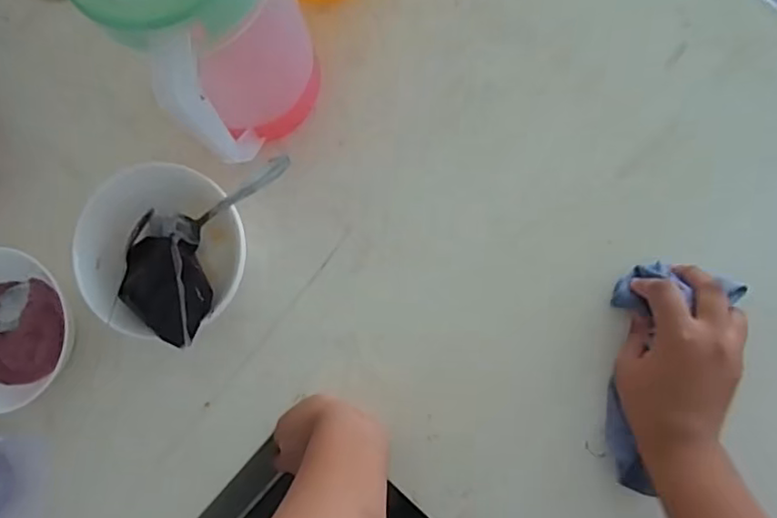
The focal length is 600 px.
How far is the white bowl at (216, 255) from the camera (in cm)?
51.9
